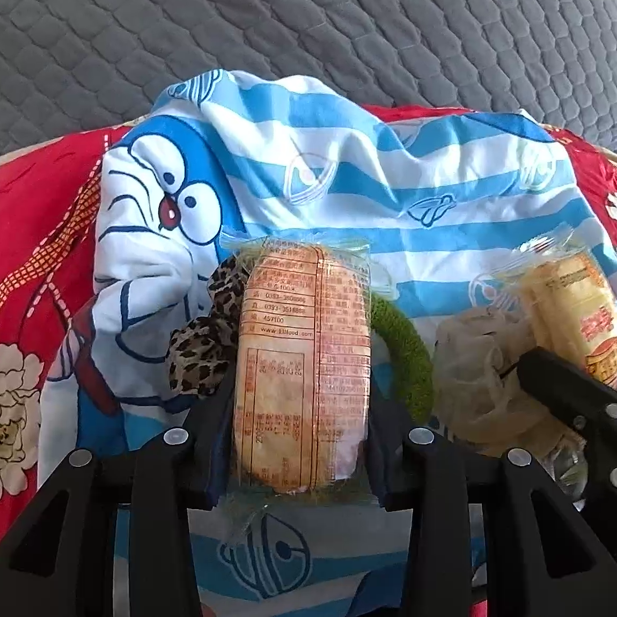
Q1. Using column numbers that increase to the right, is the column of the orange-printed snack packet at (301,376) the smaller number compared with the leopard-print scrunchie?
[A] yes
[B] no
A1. B

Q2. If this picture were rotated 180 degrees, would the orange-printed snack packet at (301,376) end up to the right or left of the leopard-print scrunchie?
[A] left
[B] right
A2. A

